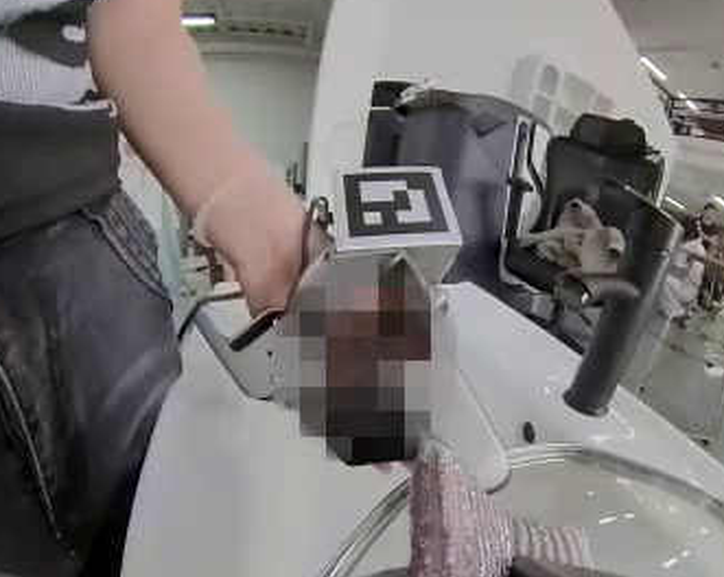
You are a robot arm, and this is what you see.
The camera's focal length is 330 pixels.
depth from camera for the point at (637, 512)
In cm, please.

about 12.6 cm

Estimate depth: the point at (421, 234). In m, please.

about 0.168 m

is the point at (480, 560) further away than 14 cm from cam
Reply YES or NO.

NO

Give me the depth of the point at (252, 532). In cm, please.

about 16.3 cm

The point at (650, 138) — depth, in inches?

about 108.2 in

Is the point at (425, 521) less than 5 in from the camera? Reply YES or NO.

YES

